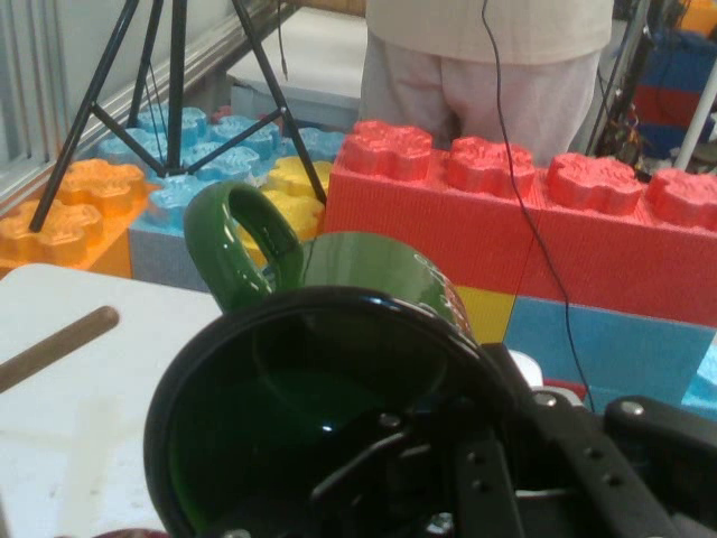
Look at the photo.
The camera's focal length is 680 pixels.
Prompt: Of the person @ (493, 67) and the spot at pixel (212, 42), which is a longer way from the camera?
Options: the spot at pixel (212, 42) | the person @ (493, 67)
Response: the spot at pixel (212, 42)

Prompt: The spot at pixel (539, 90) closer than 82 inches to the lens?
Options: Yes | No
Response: Yes

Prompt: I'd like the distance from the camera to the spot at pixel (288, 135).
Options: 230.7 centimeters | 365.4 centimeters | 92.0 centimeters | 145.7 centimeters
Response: 145.7 centimeters

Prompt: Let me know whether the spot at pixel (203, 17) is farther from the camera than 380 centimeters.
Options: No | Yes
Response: No

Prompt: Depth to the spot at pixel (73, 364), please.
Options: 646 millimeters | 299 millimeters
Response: 646 millimeters

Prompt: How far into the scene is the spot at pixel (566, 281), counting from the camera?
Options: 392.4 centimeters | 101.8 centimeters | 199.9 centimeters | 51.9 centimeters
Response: 101.8 centimeters

